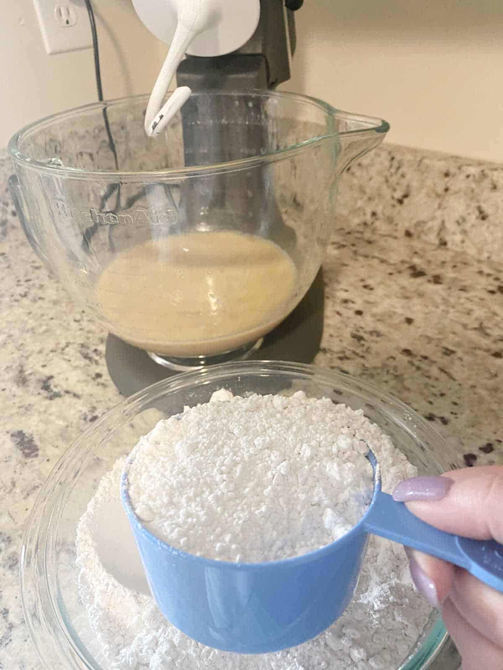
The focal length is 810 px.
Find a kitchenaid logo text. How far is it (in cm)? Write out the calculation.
Position in the image: (115, 218)
Edges: (52, 210), (177, 220)
Apparent size = √((177 − 52)² + (220 − 210)²) = 125 px
Real size ≈ 8.5 cm
Depth = focal length × real size / apparent size = 810 × 8.5 / 125 = 55.1 cm
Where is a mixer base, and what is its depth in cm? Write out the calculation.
Position in the image: (268, 348)
Edges: (110, 374), (322, 324)
Apparent size = √((322 − 110)² + (374 − 324)²) = 218 px
Real size ≈ 16.8 cm
Depth = focal length × real size / apparent size = 810 × 16.8 / 218 = 62.4 cm
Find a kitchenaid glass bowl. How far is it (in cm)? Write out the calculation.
Position in the image: (186, 212)
Edges: (27, 236), (382, 139)
Apparent size = √((382 − 27)² + (236 − 139)²) = 368 px
Real size ≈ 27.0 cm
Depth = focal length × real size / apparent size = 810 × 27.0 / 368 = 59.4 cm
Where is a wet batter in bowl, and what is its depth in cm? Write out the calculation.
Position in the image: (198, 291)
Edges: (99, 301), (294, 281)
Apparent size = √((294 − 99)² + (301 − 281)²) = 196 px
Real size ≈ 14.2 cm
Depth = focal length × real size / apparent size = 810 × 14.2 / 196 = 58.7 cm
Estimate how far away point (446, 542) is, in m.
0.399
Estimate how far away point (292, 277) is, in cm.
61.8
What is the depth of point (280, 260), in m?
0.633
